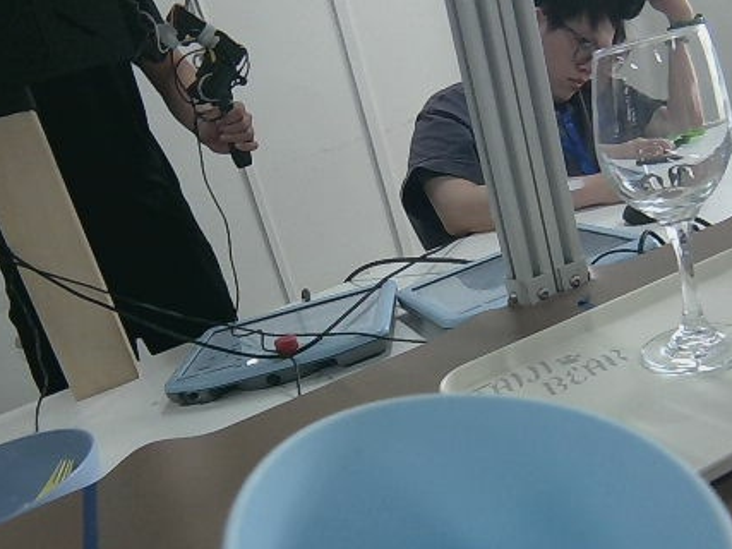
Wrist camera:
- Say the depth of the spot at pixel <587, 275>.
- about 26.3in
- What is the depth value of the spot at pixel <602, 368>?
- about 20.2in
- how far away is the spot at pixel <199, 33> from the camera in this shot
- about 46.4in
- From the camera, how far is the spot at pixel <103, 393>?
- about 44.8in
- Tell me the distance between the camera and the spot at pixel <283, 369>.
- about 37.3in
